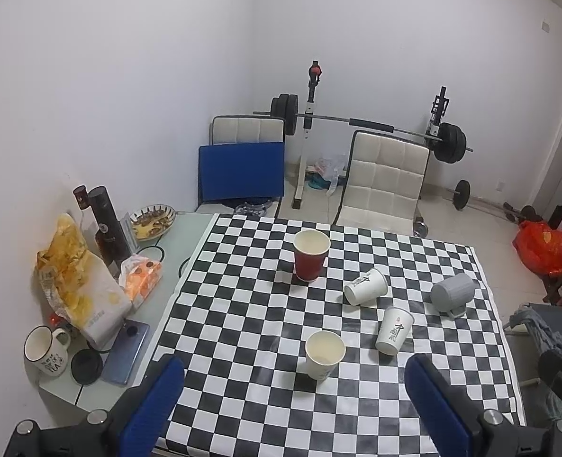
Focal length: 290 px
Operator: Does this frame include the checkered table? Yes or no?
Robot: yes
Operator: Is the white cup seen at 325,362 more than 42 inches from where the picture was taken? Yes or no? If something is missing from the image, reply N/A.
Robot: no
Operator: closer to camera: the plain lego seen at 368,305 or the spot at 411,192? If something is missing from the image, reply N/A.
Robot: N/A
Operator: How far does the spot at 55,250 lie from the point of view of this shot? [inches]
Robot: 18.8
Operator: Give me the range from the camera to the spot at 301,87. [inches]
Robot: 85.5
